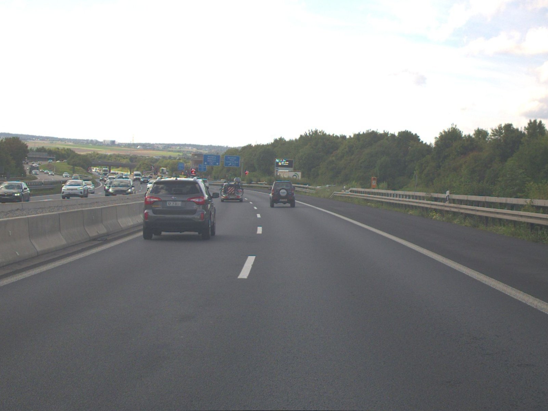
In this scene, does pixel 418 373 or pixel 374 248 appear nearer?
pixel 418 373

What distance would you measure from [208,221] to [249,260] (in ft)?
23.4

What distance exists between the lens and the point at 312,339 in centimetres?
1149

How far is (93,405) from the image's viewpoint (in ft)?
26.5

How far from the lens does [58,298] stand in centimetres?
1569

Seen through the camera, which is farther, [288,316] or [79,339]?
[288,316]

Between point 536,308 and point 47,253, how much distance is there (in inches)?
515

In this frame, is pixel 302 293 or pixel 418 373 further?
pixel 302 293

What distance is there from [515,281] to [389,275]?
2.15 metres

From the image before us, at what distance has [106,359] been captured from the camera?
34.1 feet

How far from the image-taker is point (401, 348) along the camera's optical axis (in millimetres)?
10980

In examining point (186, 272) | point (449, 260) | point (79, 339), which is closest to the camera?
point (79, 339)

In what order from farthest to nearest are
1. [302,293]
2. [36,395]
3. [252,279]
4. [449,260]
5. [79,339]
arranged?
[449,260]
[252,279]
[302,293]
[79,339]
[36,395]

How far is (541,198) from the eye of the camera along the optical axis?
119 ft

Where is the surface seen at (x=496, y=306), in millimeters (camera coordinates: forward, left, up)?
(14810, -2810, -1268)

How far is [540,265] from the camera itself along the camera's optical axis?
2231 centimetres

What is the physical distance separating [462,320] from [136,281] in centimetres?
658

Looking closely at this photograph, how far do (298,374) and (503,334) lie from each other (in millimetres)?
3295

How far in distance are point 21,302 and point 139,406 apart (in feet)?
24.3

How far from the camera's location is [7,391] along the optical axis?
28.2 feet

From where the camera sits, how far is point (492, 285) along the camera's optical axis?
699 inches

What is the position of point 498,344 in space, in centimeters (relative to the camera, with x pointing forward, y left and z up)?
(1132, -216, -133)

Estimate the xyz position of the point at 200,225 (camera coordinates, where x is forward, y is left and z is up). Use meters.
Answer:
(30.29, 1.89, -0.51)
